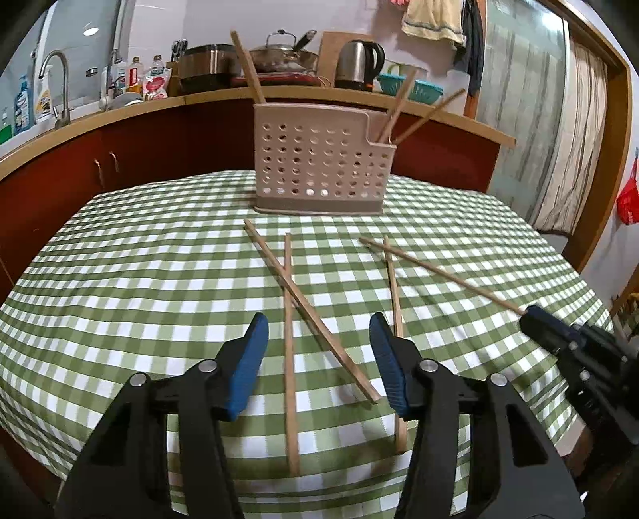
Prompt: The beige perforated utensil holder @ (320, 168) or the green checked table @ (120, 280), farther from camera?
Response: beige perforated utensil holder

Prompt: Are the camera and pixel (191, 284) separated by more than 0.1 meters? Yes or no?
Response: yes

